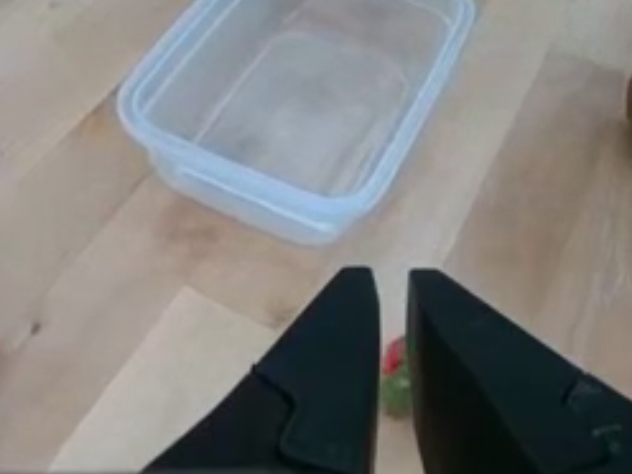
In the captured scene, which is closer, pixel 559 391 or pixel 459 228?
pixel 559 391

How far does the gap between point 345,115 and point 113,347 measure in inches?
6.59

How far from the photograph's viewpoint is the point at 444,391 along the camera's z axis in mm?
86

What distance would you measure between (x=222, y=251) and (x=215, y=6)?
0.120 meters

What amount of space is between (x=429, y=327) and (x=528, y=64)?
1.327 ft

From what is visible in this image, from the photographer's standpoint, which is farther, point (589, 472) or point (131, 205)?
point (131, 205)

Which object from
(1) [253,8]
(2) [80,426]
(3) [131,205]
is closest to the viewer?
(2) [80,426]

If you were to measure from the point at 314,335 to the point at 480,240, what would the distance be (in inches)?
12.19

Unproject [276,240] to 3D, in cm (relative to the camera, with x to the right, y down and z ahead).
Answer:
(-1.8, 0.1, 37.2)

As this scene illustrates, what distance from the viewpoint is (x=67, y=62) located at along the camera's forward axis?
422 mm

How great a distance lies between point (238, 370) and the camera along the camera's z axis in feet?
1.096

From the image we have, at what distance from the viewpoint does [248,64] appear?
434 millimetres

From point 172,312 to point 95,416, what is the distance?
5.2 centimetres

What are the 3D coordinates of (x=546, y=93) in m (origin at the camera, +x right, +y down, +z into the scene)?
(0.128, -0.080, 0.451)

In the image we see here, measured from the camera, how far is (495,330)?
86 mm

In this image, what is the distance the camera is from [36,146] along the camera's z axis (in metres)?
0.387

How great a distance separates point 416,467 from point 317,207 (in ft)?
0.347

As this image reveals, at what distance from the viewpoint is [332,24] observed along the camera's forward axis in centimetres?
45.7

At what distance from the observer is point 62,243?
1.174 feet

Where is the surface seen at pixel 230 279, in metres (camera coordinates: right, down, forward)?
(-0.037, 0.017, 0.358)

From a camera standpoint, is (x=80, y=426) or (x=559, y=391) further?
(x=80, y=426)

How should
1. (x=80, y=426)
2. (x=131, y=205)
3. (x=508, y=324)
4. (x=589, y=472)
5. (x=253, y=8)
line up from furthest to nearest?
1. (x=253, y=8)
2. (x=131, y=205)
3. (x=80, y=426)
4. (x=508, y=324)
5. (x=589, y=472)

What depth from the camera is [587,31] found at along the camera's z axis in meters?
0.488
